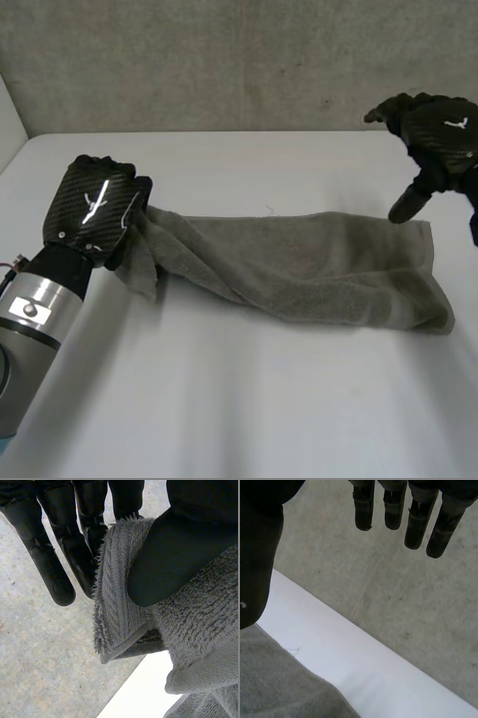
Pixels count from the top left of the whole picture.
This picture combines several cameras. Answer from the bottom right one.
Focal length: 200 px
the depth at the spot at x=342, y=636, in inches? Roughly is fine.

roughly 25in

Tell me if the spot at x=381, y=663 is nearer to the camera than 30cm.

nope

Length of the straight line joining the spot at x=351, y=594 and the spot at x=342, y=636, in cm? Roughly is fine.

roughly 17cm

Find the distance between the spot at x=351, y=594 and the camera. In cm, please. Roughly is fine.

roughly 73cm

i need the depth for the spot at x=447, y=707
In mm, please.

roughly 527mm

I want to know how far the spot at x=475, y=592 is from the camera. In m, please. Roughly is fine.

roughly 0.56m

